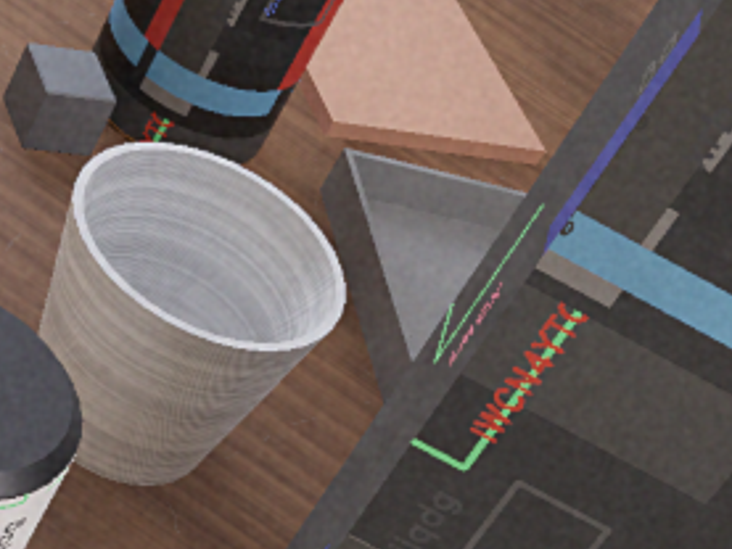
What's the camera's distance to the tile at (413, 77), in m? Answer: roughly 0.887 m
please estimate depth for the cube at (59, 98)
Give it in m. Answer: roughly 0.727 m
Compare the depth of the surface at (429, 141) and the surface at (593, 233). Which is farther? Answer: the surface at (429, 141)
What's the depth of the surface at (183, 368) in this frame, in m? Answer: roughly 0.595 m
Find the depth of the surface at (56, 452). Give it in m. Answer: roughly 0.457 m
